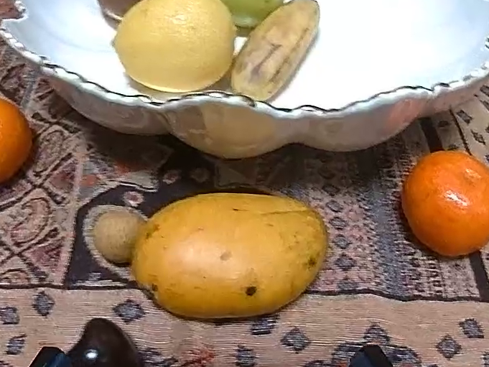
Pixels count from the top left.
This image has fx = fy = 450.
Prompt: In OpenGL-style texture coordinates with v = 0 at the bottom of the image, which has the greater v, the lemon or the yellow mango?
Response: The lemon.

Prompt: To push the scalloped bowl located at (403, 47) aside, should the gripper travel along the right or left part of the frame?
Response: Right.

